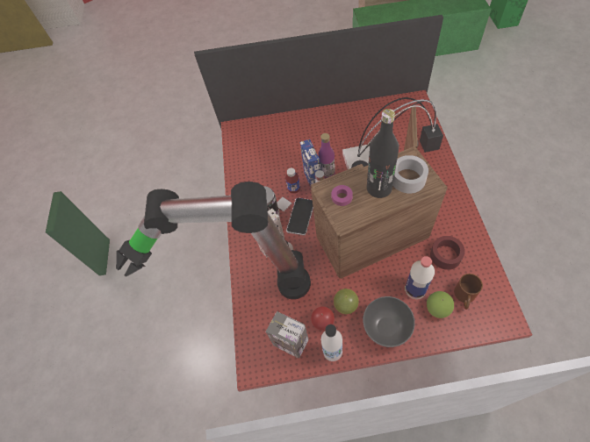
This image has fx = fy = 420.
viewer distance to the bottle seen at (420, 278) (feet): 4.0
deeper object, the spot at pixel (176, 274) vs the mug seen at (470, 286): spot at pixel (176, 274)
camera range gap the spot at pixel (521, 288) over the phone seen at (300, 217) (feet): 1.5
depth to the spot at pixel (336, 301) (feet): 4.3
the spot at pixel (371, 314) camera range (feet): 4.3
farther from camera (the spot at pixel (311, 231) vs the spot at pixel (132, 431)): spot at pixel (132, 431)
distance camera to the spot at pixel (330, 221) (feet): 3.9
